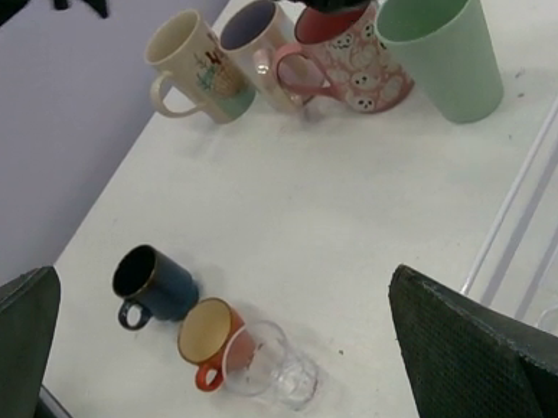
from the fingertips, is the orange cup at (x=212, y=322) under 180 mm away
No.
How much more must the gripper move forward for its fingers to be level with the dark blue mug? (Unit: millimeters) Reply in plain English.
About 215 mm.
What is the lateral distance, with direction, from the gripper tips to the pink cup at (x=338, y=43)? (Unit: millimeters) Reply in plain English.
I'd say 109 mm to the right.
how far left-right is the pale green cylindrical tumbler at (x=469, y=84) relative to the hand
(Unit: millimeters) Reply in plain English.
Approximately 214 mm to the right.
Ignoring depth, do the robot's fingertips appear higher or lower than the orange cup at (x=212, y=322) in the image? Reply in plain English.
The robot's fingertips are higher in the image.
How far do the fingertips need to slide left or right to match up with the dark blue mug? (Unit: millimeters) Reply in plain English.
Just about 72 mm to the left.
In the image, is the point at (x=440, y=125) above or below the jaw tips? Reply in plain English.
In the image, the point at (x=440, y=125) is above the jaw tips.
